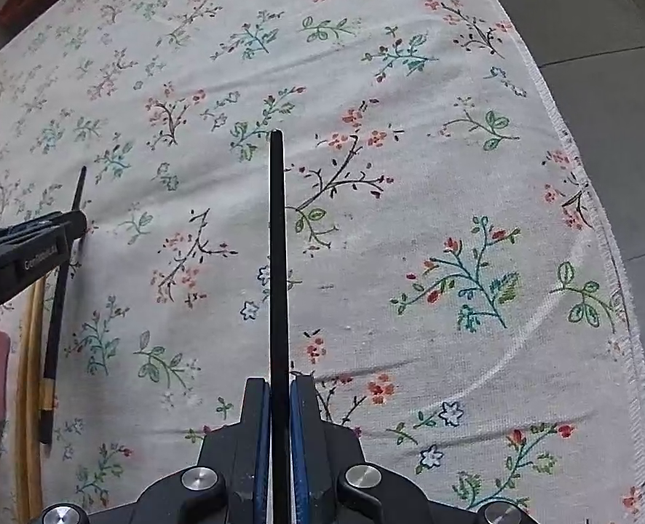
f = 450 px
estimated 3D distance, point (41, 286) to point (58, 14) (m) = 0.388
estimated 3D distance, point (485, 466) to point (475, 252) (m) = 0.082
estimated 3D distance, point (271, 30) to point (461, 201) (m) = 0.177
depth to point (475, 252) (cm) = 17.3
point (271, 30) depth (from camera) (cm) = 26.7
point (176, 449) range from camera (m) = 0.190
